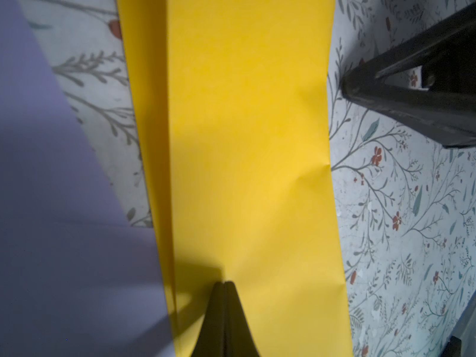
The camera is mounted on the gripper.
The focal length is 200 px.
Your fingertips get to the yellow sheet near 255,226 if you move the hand 0.7 inches right, 0.9 inches up and 0.7 inches forward.
